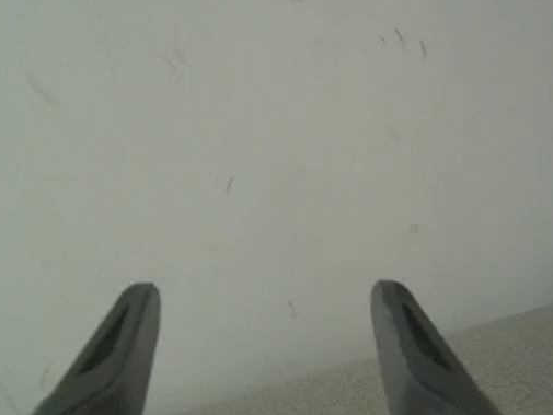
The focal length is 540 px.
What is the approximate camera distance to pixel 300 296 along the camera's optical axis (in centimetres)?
46.5

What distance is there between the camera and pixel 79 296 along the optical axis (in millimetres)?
424

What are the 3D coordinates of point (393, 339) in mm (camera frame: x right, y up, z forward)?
(19, -21, 86)

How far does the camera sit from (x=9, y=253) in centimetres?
40.2

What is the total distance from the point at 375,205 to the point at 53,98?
261 millimetres

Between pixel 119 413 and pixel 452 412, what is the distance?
0.05m

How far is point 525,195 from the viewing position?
0.48 metres

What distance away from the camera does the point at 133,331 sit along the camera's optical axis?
90mm

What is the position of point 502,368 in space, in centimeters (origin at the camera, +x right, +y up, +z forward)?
(13.3, -9.6, 31.3)

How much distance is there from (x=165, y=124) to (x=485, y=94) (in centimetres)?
25.9

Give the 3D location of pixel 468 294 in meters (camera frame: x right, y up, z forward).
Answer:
(0.180, -0.082, 0.500)

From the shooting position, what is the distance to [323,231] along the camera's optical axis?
1.478 feet

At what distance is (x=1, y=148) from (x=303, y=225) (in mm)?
232

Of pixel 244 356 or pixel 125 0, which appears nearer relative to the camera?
pixel 125 0

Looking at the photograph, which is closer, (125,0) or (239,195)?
(125,0)

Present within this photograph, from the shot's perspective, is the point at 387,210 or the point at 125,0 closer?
the point at 125,0

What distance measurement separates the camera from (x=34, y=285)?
1.356 feet

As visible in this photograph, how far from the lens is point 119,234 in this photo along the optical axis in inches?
16.35

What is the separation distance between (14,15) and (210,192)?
17.9cm

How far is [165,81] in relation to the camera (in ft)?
1.27

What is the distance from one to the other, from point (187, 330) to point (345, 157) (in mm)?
195
